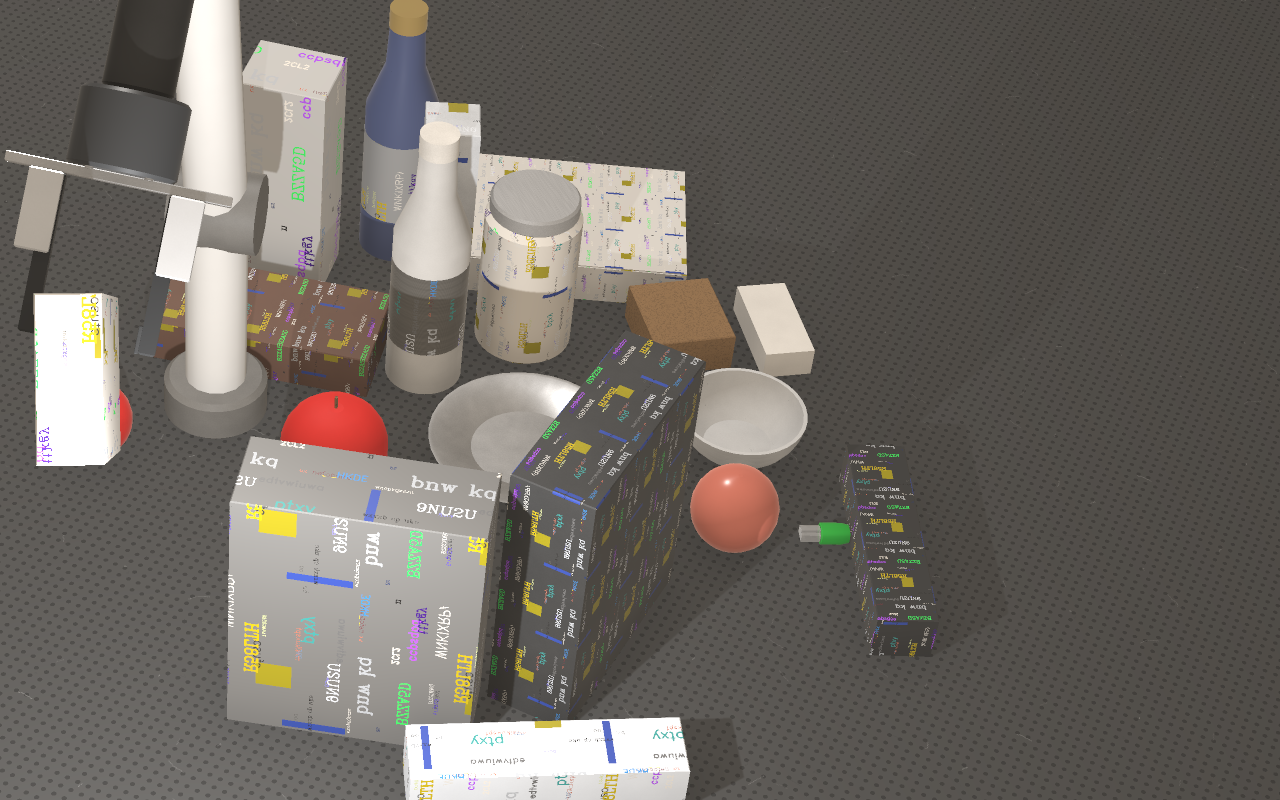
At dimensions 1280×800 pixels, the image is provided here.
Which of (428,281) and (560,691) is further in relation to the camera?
(428,281)

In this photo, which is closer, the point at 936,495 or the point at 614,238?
the point at 936,495

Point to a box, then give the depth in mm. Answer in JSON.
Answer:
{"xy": [357, 590], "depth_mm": 1751}

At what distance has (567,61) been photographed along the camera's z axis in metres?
2.49

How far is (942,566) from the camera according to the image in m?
2.04

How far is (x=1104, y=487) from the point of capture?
2124 mm

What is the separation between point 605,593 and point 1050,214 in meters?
0.74

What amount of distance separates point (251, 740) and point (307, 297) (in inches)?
17.04

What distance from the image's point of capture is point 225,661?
1886 millimetres

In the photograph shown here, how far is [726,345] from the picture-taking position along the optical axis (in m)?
2.17

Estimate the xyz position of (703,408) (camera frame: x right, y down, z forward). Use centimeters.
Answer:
(5.0, 0.7, 212.1)

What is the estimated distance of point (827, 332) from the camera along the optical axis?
2.23 m

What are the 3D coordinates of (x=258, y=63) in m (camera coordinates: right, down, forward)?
(-0.296, -0.261, 2.089)

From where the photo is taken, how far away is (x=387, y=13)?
2513 millimetres

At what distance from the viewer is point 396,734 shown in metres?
1.84

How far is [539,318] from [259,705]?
0.44 meters

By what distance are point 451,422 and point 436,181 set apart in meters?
0.20

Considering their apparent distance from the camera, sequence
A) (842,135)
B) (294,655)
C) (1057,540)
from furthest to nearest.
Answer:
1. (842,135)
2. (1057,540)
3. (294,655)
